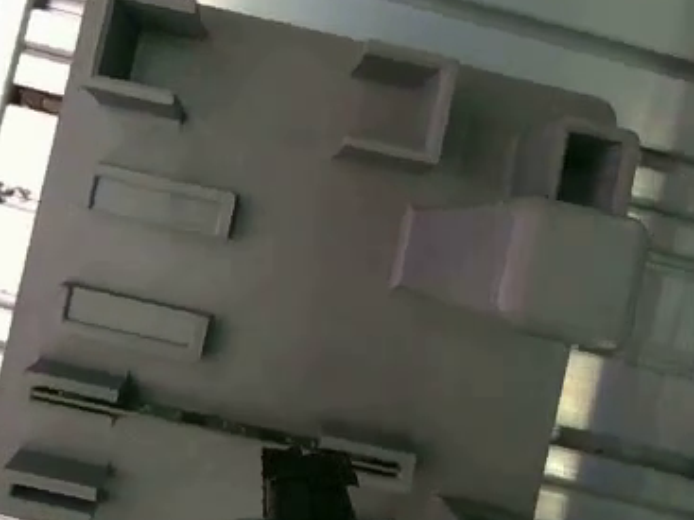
What's the range from the camera to pixel 335,233 in cm? 29.5 centimetres
Would you say the tray @ 299,282 sits under 60 centimetres away from the camera? Yes
What's the distance from my viewpoint to pixel 483,364 in cm? 30.9 centimetres
Estimate the camera's range to pixel 401,67. Give it in cm. 26.8 centimetres
Please tell me the depth of the ram @ 207,420 as seen from the camera. Give it in cm. 29.0 centimetres
